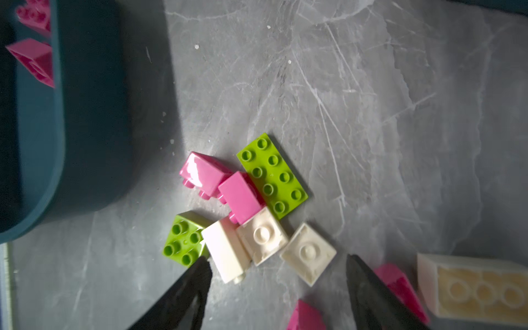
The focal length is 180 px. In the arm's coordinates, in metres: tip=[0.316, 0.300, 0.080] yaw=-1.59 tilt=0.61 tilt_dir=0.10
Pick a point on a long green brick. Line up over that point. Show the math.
Long green brick: at (272, 175)
Spot straight below the gripper: (279, 235)
Error right in the picture ≈ -0.006 m
Error up in the picture ≈ 0.046 m
Picture right, in the arm's axes = (cos(yaw), sin(yaw)) = (cos(-1.59), sin(-1.59)) = (-0.019, -1.000)
Picture up, in the arm's axes = (-sin(yaw), cos(yaw)) = (1.000, -0.019)
Move = error right * picture right + error up * picture up = -0.006 * (-0.019, -1.000) + 0.046 * (1.000, -0.019) = (0.046, 0.005) m
Target = tip + move = (0.316, 0.300) + (0.046, 0.005) = (0.362, 0.305) m
Distance to move = sqrt(0.046^2 + 0.005^2) = 0.046 m
Lined up before the move (within 0.02 m)? 0.046 >= 0.02, so no
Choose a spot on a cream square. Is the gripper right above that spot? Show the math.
Cream square: at (308, 253)
Spot straight below the gripper: (279, 235)
Error right in the picture ≈ 0.023 m
Error up in the picture ≈ -0.013 m
Picture right, in the arm's axes = (cos(yaw), sin(yaw)) = (cos(-1.59), sin(-1.59)) = (-0.019, -1.000)
Picture up, in the arm's axes = (-sin(yaw), cos(yaw)) = (1.000, -0.019)
Move = error right * picture right + error up * picture up = 0.023 * (-0.019, -1.000) + (-0.013) * (1.000, -0.019) = (-0.013, -0.023) m
Target = tip + move = (0.316, 0.300) + (-0.013, -0.023) = (0.303, 0.277) m
Distance to move = sqrt((-0.013)^2 + (-0.023)^2) = 0.026 m
Lined up (within 0.02 m)? 0.026 >= 0.02, so no
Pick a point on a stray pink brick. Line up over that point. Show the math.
Stray pink brick: at (399, 282)
Spot straight below the gripper: (279, 235)
Error right in the picture ≈ 0.082 m
Error up in the picture ≈ -0.024 m
Picture right, in the arm's axes = (cos(yaw), sin(yaw)) = (cos(-1.59), sin(-1.59)) = (-0.019, -1.000)
Picture up, in the arm's axes = (-sin(yaw), cos(yaw)) = (1.000, -0.019)
Move = error right * picture right + error up * picture up = 0.082 * (-0.019, -1.000) + (-0.024) * (1.000, -0.019) = (-0.026, -0.082) m
Target = tip + move = (0.316, 0.300) + (-0.026, -0.082) = (0.290, 0.218) m
Distance to move = sqrt((-0.026)^2 + (-0.082)^2) = 0.086 m
Lined up before the move (within 0.02 m)? 0.086 >= 0.02, so no
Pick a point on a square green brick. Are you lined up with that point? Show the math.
Square green brick: at (186, 242)
Spot straight below the gripper: (279, 235)
Error right in the picture ≈ -0.076 m
Error up in the picture ≈ -0.005 m
Picture right, in the arm's axes = (cos(yaw), sin(yaw)) = (cos(-1.59), sin(-1.59)) = (-0.019, -1.000)
Picture up, in the arm's axes = (-sin(yaw), cos(yaw)) = (1.000, -0.019)
Move = error right * picture right + error up * picture up = -0.076 * (-0.019, -1.000) + (-0.005) * (1.000, -0.019) = (-0.004, 0.076) m
Target = tip + move = (0.316, 0.300) + (-0.004, 0.076) = (0.312, 0.376) m
Distance to move = sqrt((-0.004)^2 + 0.076^2) = 0.076 m
Lined up (within 0.02 m)? 0.076 >= 0.02, so no
